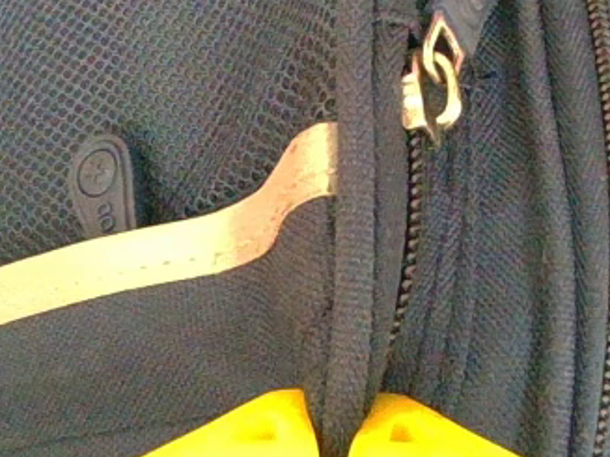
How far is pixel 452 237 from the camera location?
10.3 cm

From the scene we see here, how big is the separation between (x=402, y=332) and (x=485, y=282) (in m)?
0.01

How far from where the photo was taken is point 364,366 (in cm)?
8.6

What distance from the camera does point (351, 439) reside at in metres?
0.08

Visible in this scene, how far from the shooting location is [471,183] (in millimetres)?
105

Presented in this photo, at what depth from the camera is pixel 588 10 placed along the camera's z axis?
0.344ft

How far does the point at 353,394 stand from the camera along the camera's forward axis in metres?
0.09

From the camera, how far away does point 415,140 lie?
95 mm

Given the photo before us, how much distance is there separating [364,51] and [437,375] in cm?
4.5

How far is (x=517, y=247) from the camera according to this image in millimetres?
104

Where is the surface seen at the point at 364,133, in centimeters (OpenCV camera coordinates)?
(0.7, -1.2, 9.0)

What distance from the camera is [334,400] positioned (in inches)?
3.35

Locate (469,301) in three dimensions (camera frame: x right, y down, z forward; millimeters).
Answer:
(23, 10, 104)

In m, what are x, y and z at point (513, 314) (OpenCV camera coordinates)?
(0.029, 0.012, 0.103)
